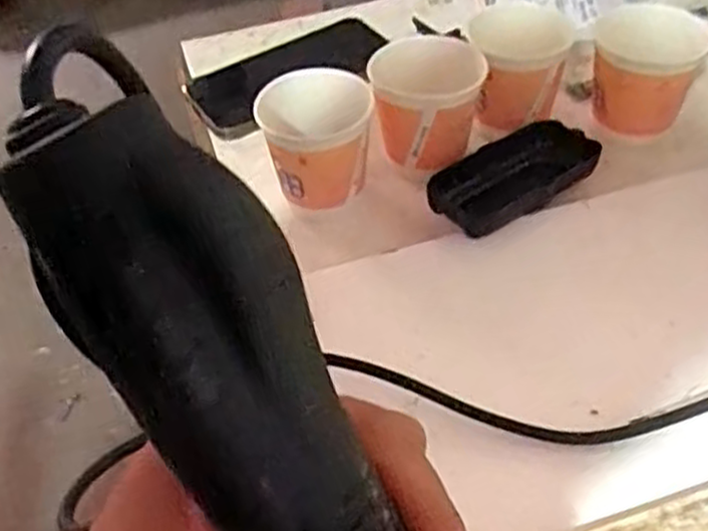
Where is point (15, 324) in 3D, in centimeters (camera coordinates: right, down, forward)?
(-54.3, 9.5, 121.9)

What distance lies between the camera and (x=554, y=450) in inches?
13.67

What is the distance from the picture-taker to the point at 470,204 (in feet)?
1.481

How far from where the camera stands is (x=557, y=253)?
432mm

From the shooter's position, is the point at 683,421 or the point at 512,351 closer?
the point at 683,421

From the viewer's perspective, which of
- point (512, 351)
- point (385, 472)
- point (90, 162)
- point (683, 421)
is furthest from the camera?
point (512, 351)

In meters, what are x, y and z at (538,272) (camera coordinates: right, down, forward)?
(0.102, 0.004, 0.423)

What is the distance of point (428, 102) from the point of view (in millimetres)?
447

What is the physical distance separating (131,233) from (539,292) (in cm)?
31.2

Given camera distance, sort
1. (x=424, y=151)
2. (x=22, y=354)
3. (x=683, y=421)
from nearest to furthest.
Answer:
(x=683, y=421), (x=424, y=151), (x=22, y=354)

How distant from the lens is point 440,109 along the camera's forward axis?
463 mm

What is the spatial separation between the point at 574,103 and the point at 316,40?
21.6cm

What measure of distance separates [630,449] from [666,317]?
8.6 centimetres

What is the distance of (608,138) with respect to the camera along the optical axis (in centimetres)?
50.4

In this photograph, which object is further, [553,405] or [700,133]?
[700,133]

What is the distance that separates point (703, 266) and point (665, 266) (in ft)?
0.067

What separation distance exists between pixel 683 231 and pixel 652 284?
4.8 cm

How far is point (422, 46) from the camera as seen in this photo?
1.540 feet

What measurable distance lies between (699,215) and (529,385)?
0.549 feet

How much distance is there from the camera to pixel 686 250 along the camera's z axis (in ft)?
1.418

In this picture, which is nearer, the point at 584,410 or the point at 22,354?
the point at 584,410

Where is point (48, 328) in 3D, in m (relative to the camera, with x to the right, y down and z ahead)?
(-0.487, 0.101, 1.211)

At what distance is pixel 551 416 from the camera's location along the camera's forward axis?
35.7 centimetres
